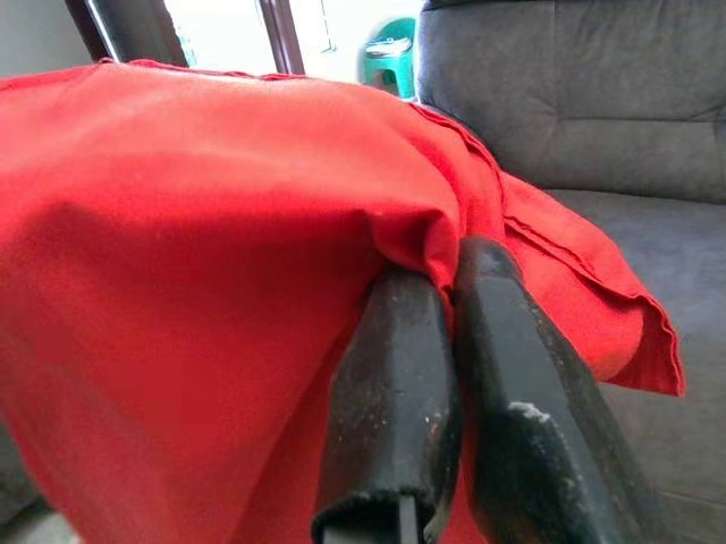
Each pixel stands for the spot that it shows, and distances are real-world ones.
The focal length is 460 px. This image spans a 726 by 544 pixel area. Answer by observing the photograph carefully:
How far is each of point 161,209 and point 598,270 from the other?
110mm

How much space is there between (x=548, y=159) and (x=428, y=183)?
812 millimetres

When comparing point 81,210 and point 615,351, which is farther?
point 615,351

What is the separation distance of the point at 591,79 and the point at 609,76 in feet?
0.086

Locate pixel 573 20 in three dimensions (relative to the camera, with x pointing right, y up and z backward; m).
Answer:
(0.340, 0.399, -0.747)

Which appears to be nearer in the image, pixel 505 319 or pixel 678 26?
pixel 505 319

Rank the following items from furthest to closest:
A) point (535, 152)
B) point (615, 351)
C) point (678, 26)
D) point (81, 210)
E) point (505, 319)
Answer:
point (535, 152) > point (678, 26) > point (615, 351) > point (81, 210) > point (505, 319)

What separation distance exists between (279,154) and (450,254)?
40mm

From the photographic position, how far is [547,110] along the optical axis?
0.796 meters

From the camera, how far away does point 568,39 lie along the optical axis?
754 millimetres

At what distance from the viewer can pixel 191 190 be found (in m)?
0.083

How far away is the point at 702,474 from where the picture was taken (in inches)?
16.32

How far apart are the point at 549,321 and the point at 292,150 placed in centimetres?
5.8

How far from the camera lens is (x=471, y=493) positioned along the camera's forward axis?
0.064m

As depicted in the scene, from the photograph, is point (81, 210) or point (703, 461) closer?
point (81, 210)

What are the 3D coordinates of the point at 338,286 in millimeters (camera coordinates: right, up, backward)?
(-5, -4, -84)

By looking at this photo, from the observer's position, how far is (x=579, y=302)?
0.392ft

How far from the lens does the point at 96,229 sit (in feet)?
0.290

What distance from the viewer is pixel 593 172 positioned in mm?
785

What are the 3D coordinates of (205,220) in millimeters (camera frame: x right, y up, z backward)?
(-28, 8, -81)

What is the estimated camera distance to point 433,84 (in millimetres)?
898

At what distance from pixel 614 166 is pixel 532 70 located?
0.213 m

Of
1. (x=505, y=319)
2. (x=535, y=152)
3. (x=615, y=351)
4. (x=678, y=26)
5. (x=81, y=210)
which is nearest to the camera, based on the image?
(x=505, y=319)
